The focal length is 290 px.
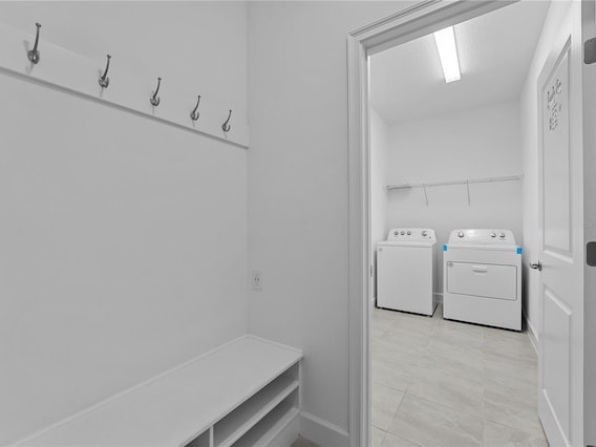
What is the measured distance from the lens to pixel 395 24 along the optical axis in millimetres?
1256

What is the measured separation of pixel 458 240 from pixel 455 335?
4.02ft

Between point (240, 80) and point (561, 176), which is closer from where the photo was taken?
point (561, 176)

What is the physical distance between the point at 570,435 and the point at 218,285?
1.57m

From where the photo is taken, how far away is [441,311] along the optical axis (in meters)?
3.62

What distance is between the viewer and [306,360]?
1487 millimetres

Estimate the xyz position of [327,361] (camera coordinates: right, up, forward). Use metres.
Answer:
(0.14, -0.67, 1.42)

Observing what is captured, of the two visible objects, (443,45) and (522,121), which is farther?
(522,121)

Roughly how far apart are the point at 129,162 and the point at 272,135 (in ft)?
2.44

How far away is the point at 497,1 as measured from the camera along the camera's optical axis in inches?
44.2

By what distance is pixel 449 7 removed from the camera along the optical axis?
1.16 meters

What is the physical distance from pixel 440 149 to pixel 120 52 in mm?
3848

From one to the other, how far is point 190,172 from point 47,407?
39.8 inches

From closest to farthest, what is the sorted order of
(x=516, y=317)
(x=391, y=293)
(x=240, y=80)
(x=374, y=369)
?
1. (x=240, y=80)
2. (x=374, y=369)
3. (x=516, y=317)
4. (x=391, y=293)

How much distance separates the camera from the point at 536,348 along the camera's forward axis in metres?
2.49

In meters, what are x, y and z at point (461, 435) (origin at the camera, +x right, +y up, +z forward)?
(0.82, -1.07, 1.51)

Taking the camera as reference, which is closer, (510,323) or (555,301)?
(555,301)

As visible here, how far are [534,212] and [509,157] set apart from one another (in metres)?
1.20

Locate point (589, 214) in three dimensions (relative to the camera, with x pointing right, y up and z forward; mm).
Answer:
(967, 29, 1019)

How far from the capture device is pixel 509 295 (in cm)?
298

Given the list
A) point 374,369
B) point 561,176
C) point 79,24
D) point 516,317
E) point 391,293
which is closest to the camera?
point 79,24

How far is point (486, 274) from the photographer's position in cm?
310

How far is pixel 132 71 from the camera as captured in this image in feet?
3.81
